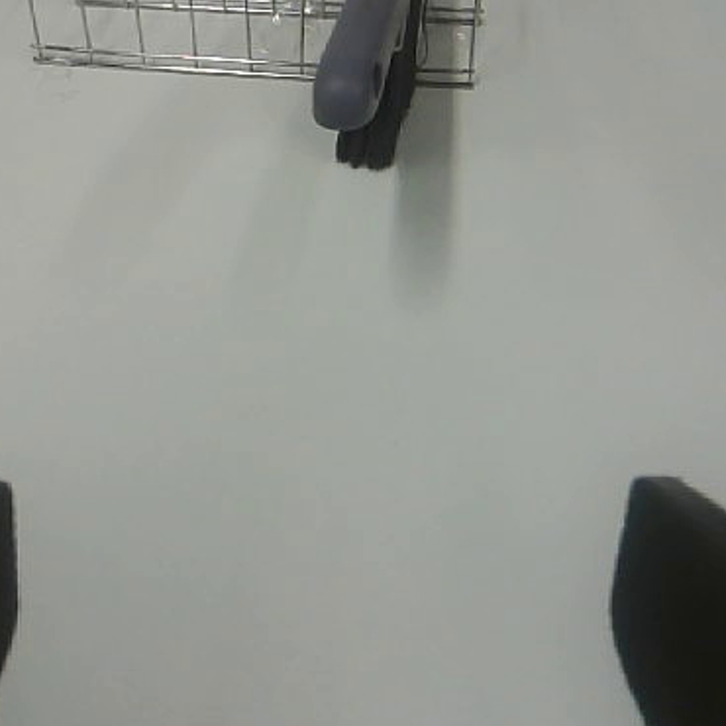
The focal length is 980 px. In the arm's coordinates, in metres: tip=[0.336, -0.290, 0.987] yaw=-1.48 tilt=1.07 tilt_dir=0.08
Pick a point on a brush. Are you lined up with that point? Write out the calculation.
Brush: at (373, 12)
Spot straight below the gripper: below the picture
Gap right in the picture ≈ 0.038 m
Gap up in the picture ≈ 0.340 m
Picture right, in the arm's axes = (cos(yaw), sin(yaw)) = (cos(-1.48), sin(-1.48)) = (0.091, -0.996)
Picture up, in the arm's axes = (-sin(yaw), cos(yaw)) = (0.996, 0.091)
Move = gap right × picture right + gap up × picture up = 0.038 × (0.091, -0.996) + 0.340 × (0.996, 0.091) = (0.342, -0.007) m
New position = tip + move = (0.336, -0.290) + (0.342, -0.007) = (0.678, -0.297) m
Distance to move = √(0.342² + (-0.007)²) = 0.342 m
Lined up (within 0.02 m)? 0.342 ≥ 0.02, so no
